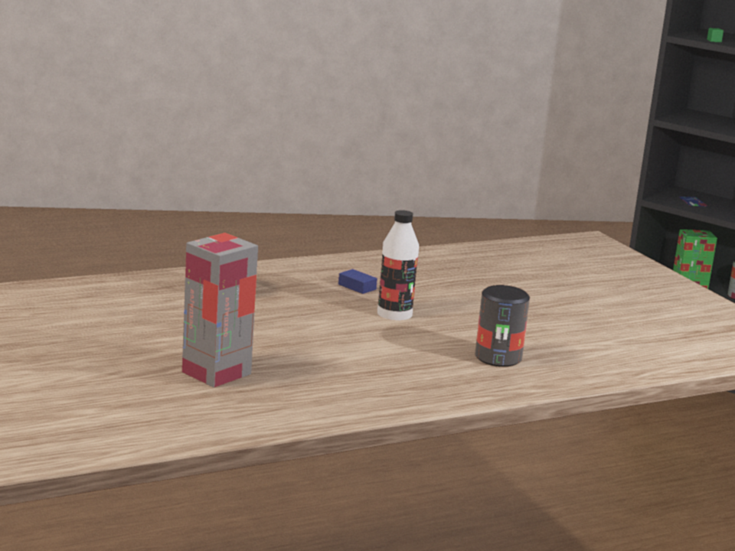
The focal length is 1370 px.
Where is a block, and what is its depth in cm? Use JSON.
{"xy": [357, 281], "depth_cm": 234.3}
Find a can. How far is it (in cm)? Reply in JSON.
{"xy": [501, 325], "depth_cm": 206.8}
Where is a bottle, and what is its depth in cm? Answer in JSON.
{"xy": [398, 269], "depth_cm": 221.3}
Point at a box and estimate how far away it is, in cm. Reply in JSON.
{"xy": [219, 308], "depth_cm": 190.4}
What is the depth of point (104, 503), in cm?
304.0
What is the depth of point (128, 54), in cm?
484.4
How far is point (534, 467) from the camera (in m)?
3.364
